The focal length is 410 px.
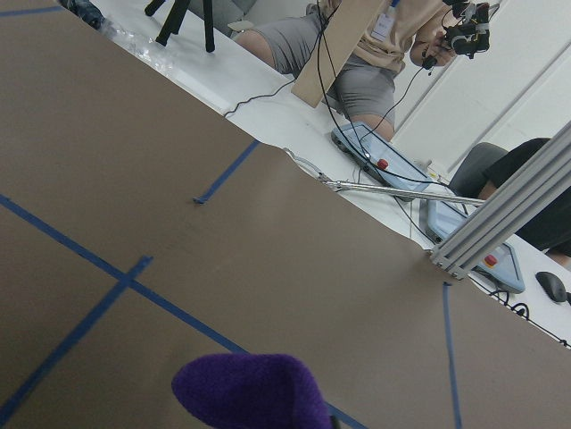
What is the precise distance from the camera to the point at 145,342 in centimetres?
37.0

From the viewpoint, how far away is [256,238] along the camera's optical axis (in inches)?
21.43

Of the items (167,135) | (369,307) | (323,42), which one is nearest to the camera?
(369,307)

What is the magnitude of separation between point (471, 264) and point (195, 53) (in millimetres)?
885

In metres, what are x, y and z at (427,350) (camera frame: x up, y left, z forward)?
(-0.181, -0.192, 0.559)

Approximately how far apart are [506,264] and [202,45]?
1.04m

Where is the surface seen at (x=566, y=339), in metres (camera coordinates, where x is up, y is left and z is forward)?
(-0.304, -0.696, 1.019)

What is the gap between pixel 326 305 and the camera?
1.716 feet

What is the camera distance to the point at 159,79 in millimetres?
710

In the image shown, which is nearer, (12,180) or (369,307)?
(12,180)

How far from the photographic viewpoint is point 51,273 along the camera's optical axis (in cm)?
37.2

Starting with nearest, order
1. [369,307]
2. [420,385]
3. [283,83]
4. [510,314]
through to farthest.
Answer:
[420,385], [369,307], [510,314], [283,83]

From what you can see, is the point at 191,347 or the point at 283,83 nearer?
the point at 191,347

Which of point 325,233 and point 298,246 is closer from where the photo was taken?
point 298,246

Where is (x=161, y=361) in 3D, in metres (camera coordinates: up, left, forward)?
(-0.128, 0.109, 0.366)

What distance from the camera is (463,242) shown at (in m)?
0.70

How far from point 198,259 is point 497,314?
1.795 ft

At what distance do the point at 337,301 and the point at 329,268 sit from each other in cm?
5.5

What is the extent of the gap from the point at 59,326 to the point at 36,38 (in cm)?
47.7

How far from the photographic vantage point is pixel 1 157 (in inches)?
16.96

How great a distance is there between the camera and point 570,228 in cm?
146.7

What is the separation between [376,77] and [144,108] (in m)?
1.16

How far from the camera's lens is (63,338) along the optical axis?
13.31 inches
